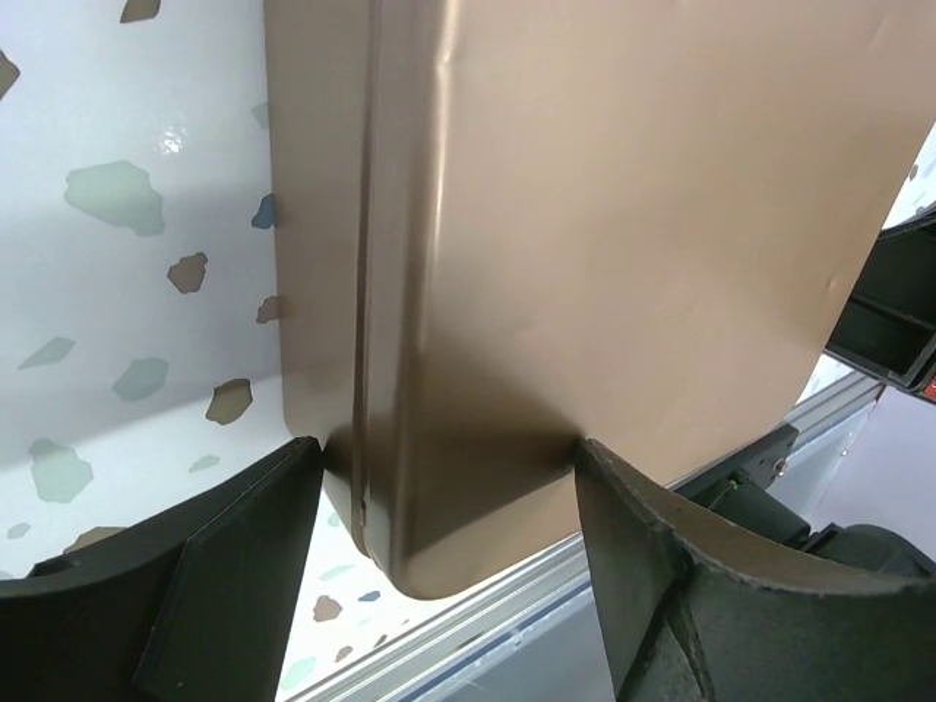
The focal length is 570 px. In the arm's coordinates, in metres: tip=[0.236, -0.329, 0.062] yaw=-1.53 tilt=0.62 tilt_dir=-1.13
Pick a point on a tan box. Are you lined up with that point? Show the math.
Tan box: pixel (571, 218)
Spot straight below the gripper: (445, 449)
Offset right in the picture ~ 0.019 m
Offset up in the picture ~ 0.064 m
Picture right, in the arm's axes = (cos(yaw), sin(yaw)) = (cos(-1.53), sin(-1.53)) = (0.041, -0.999)
Picture up, in the arm's axes = (-sin(yaw), cos(yaw)) = (0.999, 0.041)
Move = offset right * picture right + offset up * picture up = 0.019 * (0.041, -0.999) + 0.064 * (0.999, 0.041) = (0.065, -0.016) m
Goal = tip + move = (0.236, -0.329) + (0.065, -0.016) = (0.301, -0.345) m
Length of the move = sqrt(0.065**2 + (-0.016)**2) = 0.067 m
Lined up (within 0.02 m)? 0.067 >= 0.02, so no
